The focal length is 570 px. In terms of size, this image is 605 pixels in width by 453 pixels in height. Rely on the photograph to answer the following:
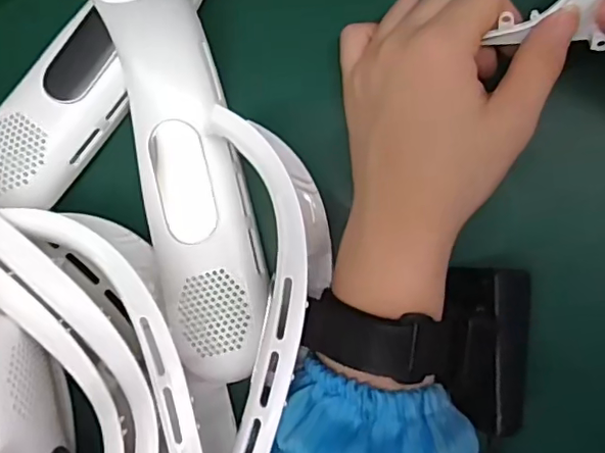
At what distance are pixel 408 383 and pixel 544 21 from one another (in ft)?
0.52

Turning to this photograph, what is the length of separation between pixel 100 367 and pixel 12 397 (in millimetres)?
39

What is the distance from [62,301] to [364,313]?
0.445 feet

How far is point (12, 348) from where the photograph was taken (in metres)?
0.27

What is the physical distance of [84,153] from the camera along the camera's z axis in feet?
0.99

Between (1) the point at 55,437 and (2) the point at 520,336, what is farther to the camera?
(1) the point at 55,437

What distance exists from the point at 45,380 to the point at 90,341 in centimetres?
4.4

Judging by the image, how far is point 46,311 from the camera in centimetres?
27.1

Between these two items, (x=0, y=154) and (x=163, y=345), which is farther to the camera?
(x=0, y=154)

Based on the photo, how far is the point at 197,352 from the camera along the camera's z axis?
27.9 centimetres

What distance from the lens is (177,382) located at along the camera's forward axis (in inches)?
10.13

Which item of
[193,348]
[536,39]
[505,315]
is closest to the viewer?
[536,39]

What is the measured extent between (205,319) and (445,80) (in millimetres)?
155

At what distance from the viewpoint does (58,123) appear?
0.958 ft

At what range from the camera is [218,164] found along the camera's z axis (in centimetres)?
28.2

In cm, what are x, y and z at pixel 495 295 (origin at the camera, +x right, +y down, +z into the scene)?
(8.4, 2.9, 24.4)

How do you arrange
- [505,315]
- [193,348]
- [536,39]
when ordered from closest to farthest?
1. [536,39]
2. [505,315]
3. [193,348]

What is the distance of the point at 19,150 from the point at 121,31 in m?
0.08

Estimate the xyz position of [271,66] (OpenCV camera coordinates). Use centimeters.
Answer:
(-1.6, -8.7, 30.4)

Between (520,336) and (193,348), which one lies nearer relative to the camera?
(520,336)

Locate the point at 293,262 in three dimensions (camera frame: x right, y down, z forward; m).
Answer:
(-0.002, 0.015, 0.247)

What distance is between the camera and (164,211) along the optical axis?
0.28m

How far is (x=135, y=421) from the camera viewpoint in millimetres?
271
